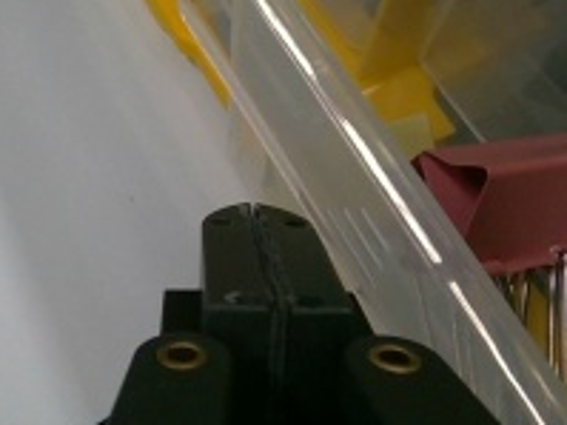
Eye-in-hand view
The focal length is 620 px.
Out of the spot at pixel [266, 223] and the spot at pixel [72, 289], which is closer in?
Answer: The spot at pixel [266, 223].
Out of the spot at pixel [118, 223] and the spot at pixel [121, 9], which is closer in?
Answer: The spot at pixel [118, 223].
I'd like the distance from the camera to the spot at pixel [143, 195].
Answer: 29.6 centimetres.
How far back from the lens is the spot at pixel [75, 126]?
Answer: 30.6 centimetres.
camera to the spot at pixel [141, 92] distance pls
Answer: 31.7 centimetres.
